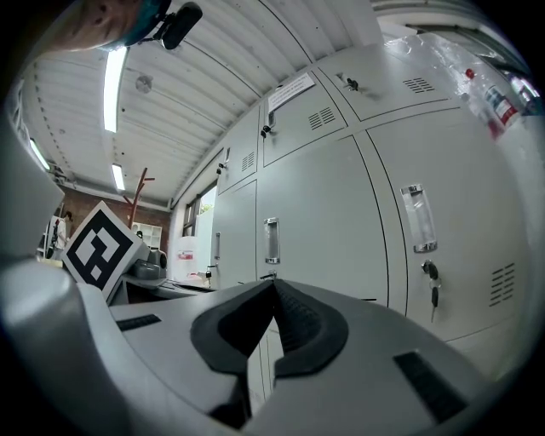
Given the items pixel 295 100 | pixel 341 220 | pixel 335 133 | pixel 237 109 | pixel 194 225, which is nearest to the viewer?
pixel 341 220

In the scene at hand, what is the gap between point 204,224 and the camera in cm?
241.9

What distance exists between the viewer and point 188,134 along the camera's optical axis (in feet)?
5.308

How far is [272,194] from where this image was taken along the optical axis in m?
0.345

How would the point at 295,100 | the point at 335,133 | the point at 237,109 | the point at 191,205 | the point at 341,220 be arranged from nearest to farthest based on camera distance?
1. the point at 341,220
2. the point at 335,133
3. the point at 295,100
4. the point at 237,109
5. the point at 191,205

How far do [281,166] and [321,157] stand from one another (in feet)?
0.377

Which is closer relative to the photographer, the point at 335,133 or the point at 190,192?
the point at 335,133

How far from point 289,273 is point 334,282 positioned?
0.317ft

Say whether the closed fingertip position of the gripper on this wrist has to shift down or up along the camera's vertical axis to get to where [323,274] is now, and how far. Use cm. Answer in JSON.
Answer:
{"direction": "down", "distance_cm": 5.5}

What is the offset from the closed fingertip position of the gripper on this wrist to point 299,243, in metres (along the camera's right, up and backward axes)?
(0.061, -0.003, -0.159)

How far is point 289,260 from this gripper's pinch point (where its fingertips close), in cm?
17.6

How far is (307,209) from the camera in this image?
26.9 centimetres

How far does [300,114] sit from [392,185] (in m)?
0.338

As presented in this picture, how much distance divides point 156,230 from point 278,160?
465.2cm

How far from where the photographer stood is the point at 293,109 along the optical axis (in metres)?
0.364

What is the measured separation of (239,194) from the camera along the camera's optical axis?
17.65 inches

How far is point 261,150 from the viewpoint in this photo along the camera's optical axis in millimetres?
424

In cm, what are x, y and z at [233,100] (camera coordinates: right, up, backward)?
(-51.1, 147.4, -126.9)

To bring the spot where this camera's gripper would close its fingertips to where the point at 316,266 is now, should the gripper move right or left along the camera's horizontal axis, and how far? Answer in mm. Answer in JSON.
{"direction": "right", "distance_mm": 89}

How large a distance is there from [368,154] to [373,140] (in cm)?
3.5

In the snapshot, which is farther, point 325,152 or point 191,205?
point 191,205

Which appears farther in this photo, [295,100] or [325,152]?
[295,100]

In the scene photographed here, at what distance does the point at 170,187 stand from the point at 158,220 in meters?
1.280

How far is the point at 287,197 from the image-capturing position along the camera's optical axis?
311 millimetres

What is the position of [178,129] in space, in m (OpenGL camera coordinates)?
(-1.464, 1.332, -1.478)

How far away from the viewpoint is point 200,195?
2.972 meters

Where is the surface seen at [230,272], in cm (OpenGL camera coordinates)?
(-14.6, -18.9, -39.9)
